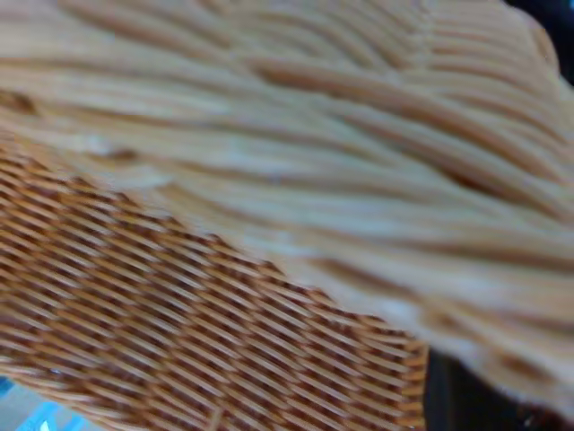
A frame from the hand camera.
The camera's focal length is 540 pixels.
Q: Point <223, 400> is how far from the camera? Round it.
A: Roughly 20 cm.
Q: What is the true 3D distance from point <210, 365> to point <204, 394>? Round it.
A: Roughly 1 cm.
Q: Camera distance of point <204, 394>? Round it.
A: Roughly 20 cm.
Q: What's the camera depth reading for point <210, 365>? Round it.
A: Roughly 20 cm.
